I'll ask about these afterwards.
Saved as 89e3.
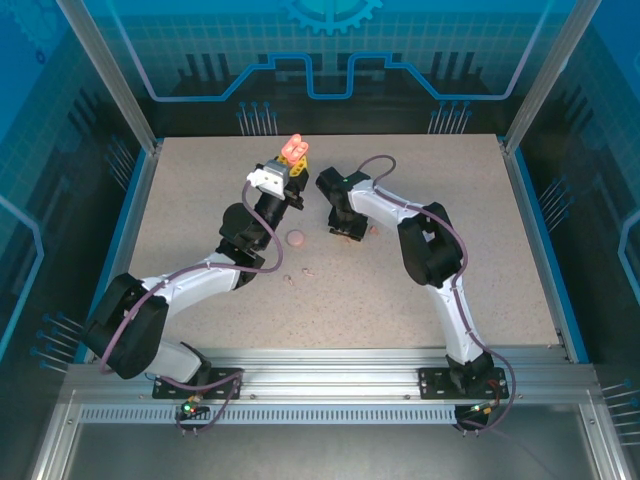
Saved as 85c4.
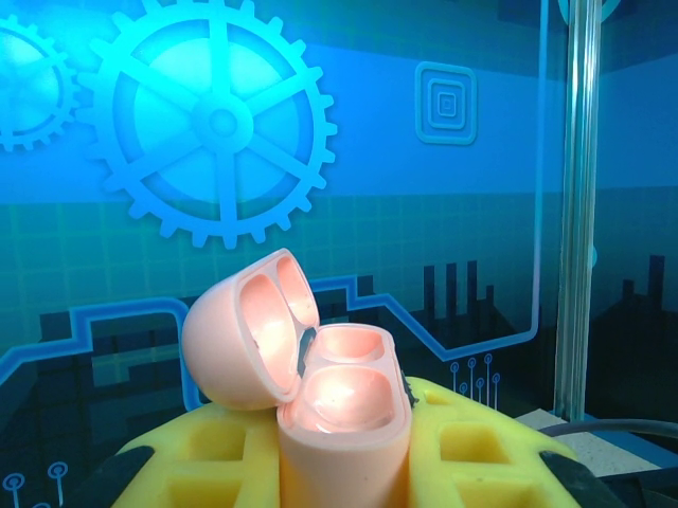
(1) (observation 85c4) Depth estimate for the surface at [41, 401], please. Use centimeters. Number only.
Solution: 41.8
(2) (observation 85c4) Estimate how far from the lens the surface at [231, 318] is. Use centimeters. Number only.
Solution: 6.1
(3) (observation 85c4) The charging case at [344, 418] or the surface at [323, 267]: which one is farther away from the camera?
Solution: surface at [323, 267]
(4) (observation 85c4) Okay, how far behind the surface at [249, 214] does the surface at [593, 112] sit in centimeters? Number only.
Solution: 19.5
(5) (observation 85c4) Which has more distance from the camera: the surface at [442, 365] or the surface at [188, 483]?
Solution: surface at [442, 365]
